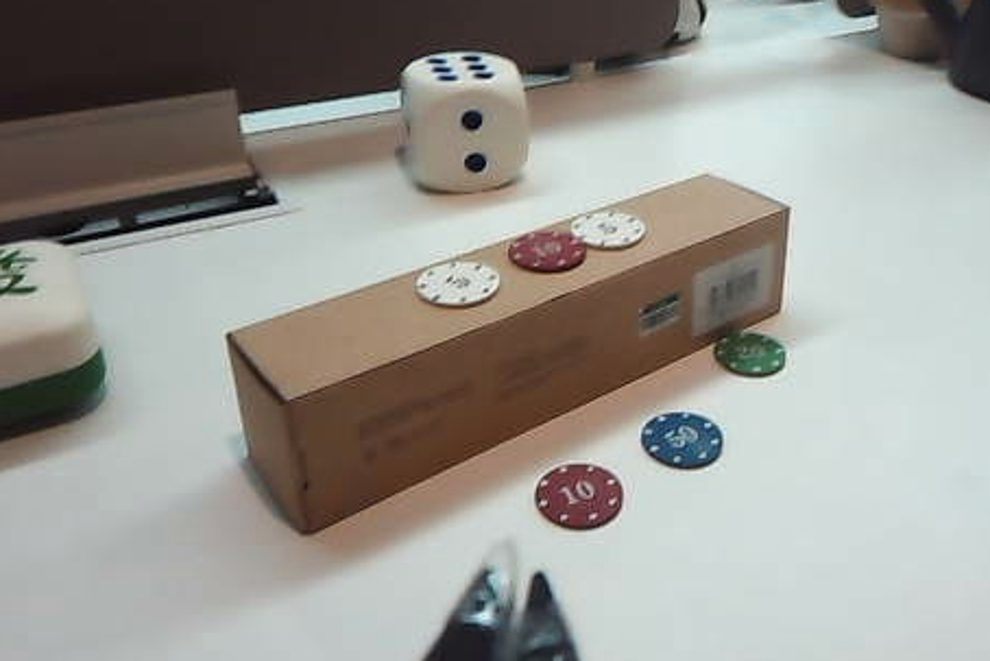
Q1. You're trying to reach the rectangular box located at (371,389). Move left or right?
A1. Should be left.

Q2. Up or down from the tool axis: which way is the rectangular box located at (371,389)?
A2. For pointing at the rectangular box located at (371,389), the required vertical shift in the gripper frame is down.

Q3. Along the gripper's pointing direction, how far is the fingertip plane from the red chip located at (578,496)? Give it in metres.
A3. Around 0.251 metres forward.

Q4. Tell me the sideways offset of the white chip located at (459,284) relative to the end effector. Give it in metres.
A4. For the white chip located at (459,284): 0.061 metres left.

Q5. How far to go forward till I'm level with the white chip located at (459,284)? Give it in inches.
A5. About 12.5 inches along the axis.

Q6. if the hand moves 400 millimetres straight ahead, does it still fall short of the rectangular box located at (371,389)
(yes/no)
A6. no

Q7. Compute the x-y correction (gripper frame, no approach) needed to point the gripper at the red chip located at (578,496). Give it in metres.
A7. Aligning the claw with the red chip located at (578,496) in gripper coordinates takes 0.005 metres left and 0.234 metres down.

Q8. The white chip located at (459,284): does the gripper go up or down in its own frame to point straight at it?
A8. In gripper coordinates, pointing straight at the white chip located at (459,284) requires the gripper to move down.

